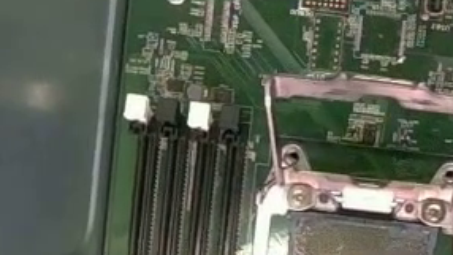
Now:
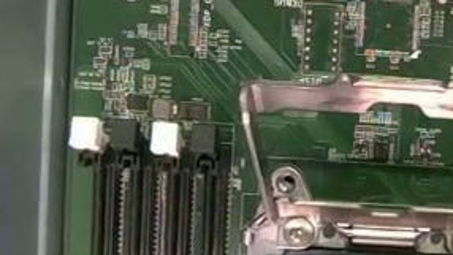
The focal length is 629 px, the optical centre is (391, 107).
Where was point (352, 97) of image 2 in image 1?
[348, 90]
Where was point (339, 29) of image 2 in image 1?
[341, 36]
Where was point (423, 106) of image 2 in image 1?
[401, 100]
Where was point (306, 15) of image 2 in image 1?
[315, 23]
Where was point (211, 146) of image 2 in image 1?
[235, 123]
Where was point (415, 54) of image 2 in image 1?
[401, 59]
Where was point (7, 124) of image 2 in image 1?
[77, 96]
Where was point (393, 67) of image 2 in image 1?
[383, 69]
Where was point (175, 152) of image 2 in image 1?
[205, 127]
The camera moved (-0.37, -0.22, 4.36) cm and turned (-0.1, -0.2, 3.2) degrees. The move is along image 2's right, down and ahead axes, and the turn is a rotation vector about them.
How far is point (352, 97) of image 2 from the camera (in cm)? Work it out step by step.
Match in image 1: (348, 90)
Lens distortion: small
Corrected for the turn = (348, 90) rotated by (0.1, 0.2, -3.2) degrees = (349, 91)
Parallax in y = 91 - 97 = -6 px, too small to triangulate
Estimated depth ≈ 17.5 cm
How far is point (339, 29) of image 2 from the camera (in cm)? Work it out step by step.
Match in image 1: (341, 36)
Lens distortion: small
Corrected for the turn = (341, 36) rotated by (0.1, 0.2, -3.2) degrees = (339, 38)
Parallax in y = 38 - 29 = 9 px, too small to triangulate
Estimated depth ≈ 17.8 cm
